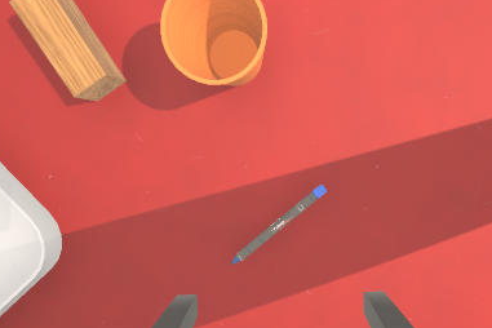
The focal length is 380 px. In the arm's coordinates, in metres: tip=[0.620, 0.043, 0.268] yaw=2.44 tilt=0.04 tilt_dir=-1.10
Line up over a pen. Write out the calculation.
Pen: at (279, 224)
Where the gripper would land: (287, 203)
Gap right in the picture: about -0.008 m
Gap up in the picture: about -0.018 m
Picture right, in the arm's axes = (cos(yaw), sin(yaw)) = (cos(2.44), sin(2.44)) = (-0.764, 0.645)
Picture up, in the arm's axes = (-sin(yaw), cos(yaw)) = (-0.645, -0.764)
Move = gap right * picture right + gap up * picture up = -0.008 * (-0.764, 0.645) + (-0.018) * (-0.645, -0.764) = (0.018, 0.009) m
New position = tip + move = (0.620, 0.043) + (0.018, 0.009) = (0.638, 0.052) m
Distance to move = sqrt(0.018^2 + 0.009^2) = 0.02012 m
Already lined up (within 0.02 m)? 0.02012 >= 0.02, so no
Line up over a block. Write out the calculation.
Block: at (67, 40)
Where the gripper would land: (287, 203)
Gap right in the picture: about -0.173 m
Gap up in the picture: about 0.139 m
Picture right, in the arm's axes = (cos(yaw), sin(yaw)) = (cos(2.44), sin(2.44)) = (-0.764, 0.645)
Picture up, in the arm's axes = (-sin(yaw), cos(yaw)) = (-0.645, -0.764)
Move = gap right * picture right + gap up * picture up = -0.173 * (-0.764, 0.645) + 0.139 * (-0.645, -0.764) = (0.043, -0.218) m
New position = tip + move = (0.620, 0.043) + (0.043, -0.218) = (0.663, -0.175) m
Distance to move = sqrt(0.043^2 + (-0.218)^2) = 0.222 m
Already lined up (within 0.02 m)? 0.222 >= 0.02, so no
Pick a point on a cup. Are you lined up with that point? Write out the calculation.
Cup: at (215, 29)
Where the gripper would land: (287, 203)
Gap right in the picture: about -0.059 m
Gap up in the picture: about 0.150 m
Picture right, in the arm's axes = (cos(yaw), sin(yaw)) = (cos(2.44), sin(2.44)) = (-0.764, 0.645)
Picture up, in the arm's axes = (-sin(yaw), cos(yaw)) = (-0.645, -0.764)
Move = gap right * picture right + gap up * picture up = -0.059 * (-0.764, 0.645) + 0.150 * (-0.645, -0.764) = (-0.052, -0.153) m
New position = tip + move = (0.620, 0.043) + (-0.052, -0.153) = (0.568, -0.110) m
Distance to move = sqrt((-0.052)^2 + (-0.153)^2) = 0.162 m
Lined up (within 0.02 m)? 0.162 >= 0.02, so no
